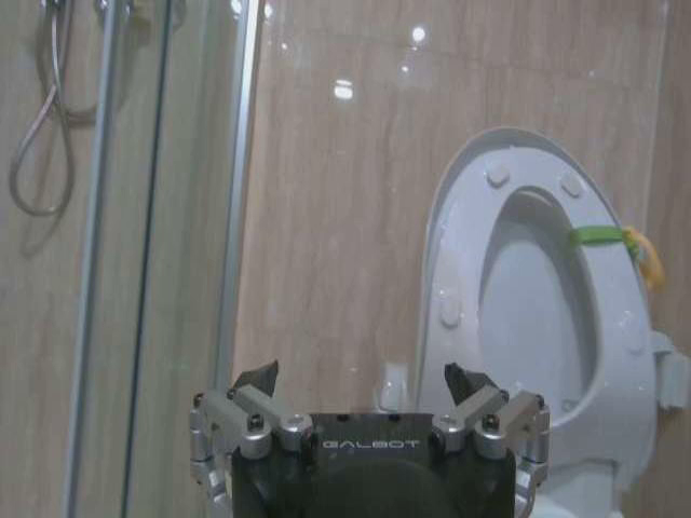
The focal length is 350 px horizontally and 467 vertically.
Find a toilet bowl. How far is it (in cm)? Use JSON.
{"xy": [538, 312], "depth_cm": 64.5}
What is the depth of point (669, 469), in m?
0.831
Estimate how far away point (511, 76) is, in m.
0.950
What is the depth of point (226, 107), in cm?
88.8
